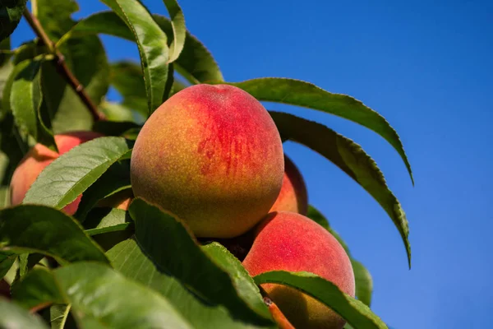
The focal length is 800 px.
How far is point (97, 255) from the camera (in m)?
0.304
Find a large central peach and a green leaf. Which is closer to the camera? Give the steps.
Large central peach: at (209, 160), depth: about 35.5 cm
Green leaf: at (324, 105), depth: about 42.4 cm
Comparison: 35.5 < 42.4
Answer: large central peach
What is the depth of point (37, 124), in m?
0.463
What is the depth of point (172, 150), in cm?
35.8
